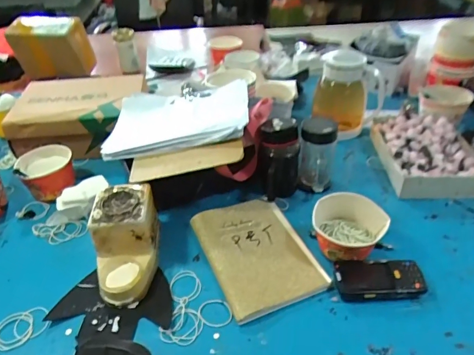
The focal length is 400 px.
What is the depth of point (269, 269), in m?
0.712
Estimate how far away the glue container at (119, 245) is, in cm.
69.7
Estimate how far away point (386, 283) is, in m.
0.642
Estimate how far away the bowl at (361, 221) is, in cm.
69.6
